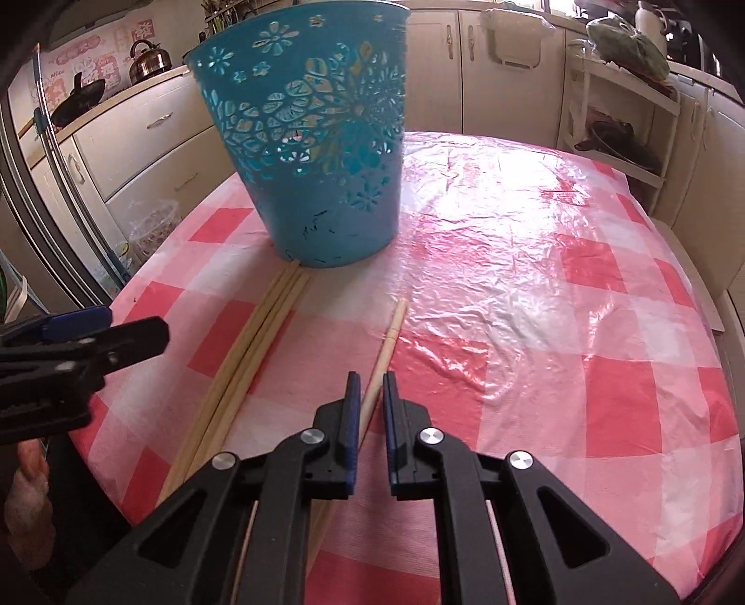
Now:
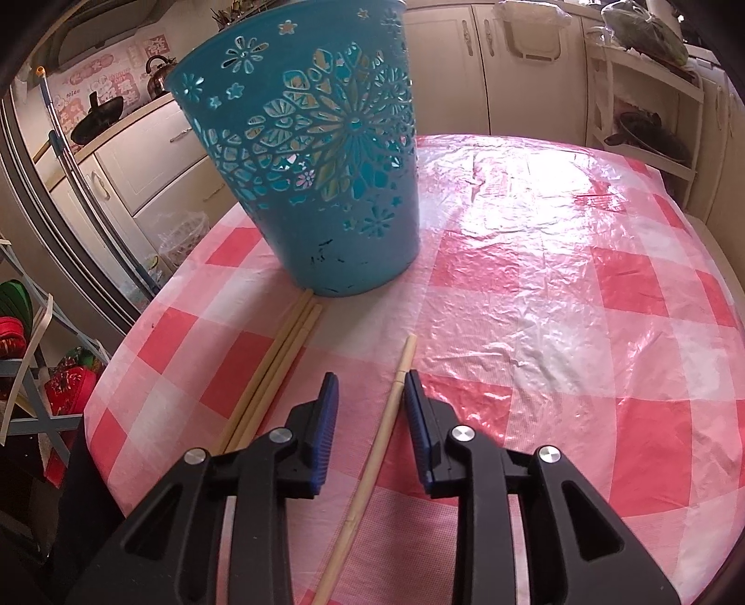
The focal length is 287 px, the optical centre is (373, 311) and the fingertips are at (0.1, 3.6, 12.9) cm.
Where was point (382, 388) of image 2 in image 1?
[372, 344]
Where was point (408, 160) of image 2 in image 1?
[397, 146]
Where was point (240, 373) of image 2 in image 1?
[230, 337]
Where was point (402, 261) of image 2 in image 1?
[385, 236]
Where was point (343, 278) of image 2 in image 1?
[332, 249]
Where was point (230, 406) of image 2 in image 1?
[216, 366]
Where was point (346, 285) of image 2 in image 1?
[334, 255]
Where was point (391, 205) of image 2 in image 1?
[380, 183]
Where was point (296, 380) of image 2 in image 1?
[286, 342]
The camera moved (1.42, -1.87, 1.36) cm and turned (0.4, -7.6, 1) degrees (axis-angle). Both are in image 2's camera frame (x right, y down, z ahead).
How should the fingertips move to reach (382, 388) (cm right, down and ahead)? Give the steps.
In image 1: (372, 344)
Lens distortion: small
Corrected for the turn = (372, 344) rotated by (-0.4, 7.6, -1) degrees = (411, 346)
Shift in y = 346 - 388 = -42 px
Pixels from centre = 346 - 311 = 35 px
Depth = (focal length · move down - pixels from centre · move ahead) / shift = (287 · (-1.87) - 35 · 1.36) / (-42) = (-536.69 - 47.6) / (-42) = -584.29 / (-42) = 13.9 cm
Right of the camera = (x - centre x) · depth / focal length = (382 - 373) · 13.9 / 287 = 0.4 cm
Down from the camera = (y - centre y) · depth / focal length = (388 - 311) · 13.9 / 287 = 3.7 cm
From the fingertips = (right, down, depth) - fingertips = (0.4, 3.7, 13.9) - (0.1, 3.6, 12.9) = (0.3, 0.1, 1.0) cm
Between the fingers? maybe
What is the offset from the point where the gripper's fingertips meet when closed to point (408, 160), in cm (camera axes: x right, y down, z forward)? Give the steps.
In image 1: (397, 146)
Lens distortion: significant, but it mostly cancels in the depth
Corrected for the turn = (397, 146) rotated by (-0.4, 7.6, -1) degrees = (433, 145)
Shift in x = 433 - 408 = 25 px
Pixels from centre = 433 - 373 = 60 px
Depth = (focal length · move right - pixels from centre · move ahead) / shift = (287 · 1.42 - 60 · 1.36) / 25 = (407.54 - 81.6) / 25 = 325.94 / 25 = 13.0 cm
Right of the camera ≈ 1.8 cm
Down from the camera ≈ -7.7 cm
From the fingertips = (right, down, depth) - fingertips = (1.8, -7.7, 13.0) - (0.1, 3.6, 12.9) = (1.7, -11.3, 0.1) cm
Between the fingers? no
